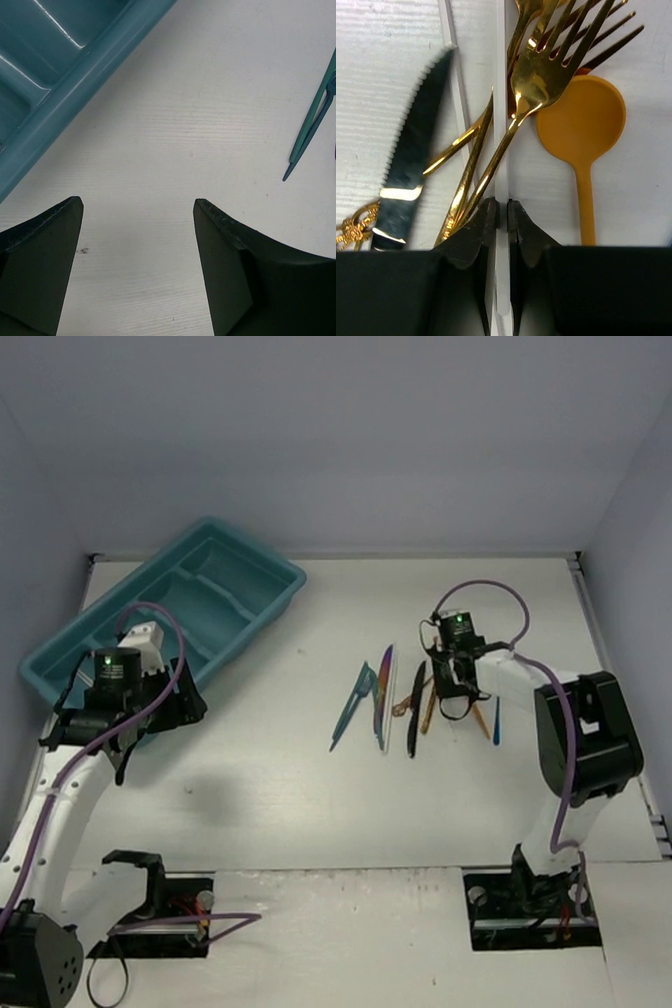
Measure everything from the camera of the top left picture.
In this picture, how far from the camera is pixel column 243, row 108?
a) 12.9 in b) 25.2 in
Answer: a) 12.9 in
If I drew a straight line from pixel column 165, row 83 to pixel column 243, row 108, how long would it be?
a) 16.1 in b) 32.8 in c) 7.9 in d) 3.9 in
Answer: d) 3.9 in
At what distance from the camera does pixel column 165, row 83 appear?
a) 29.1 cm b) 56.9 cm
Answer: a) 29.1 cm
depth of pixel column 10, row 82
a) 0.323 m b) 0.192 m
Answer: b) 0.192 m
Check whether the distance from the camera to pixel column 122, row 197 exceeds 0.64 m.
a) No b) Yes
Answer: a) No
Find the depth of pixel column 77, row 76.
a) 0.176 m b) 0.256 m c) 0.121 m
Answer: a) 0.176 m
